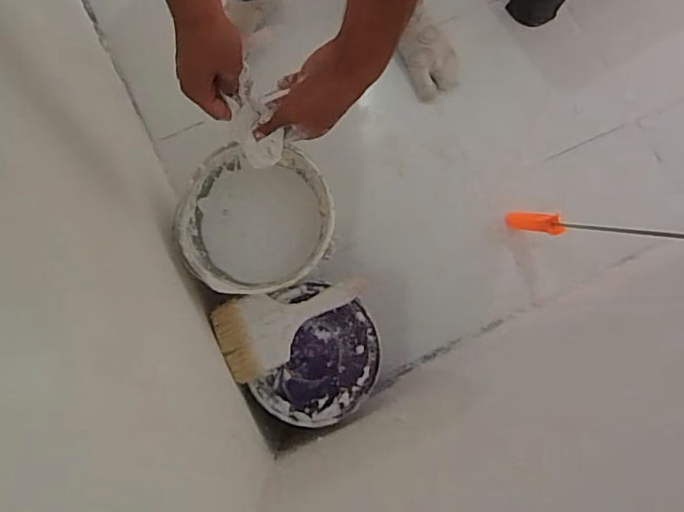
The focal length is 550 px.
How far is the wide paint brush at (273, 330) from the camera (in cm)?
70.0
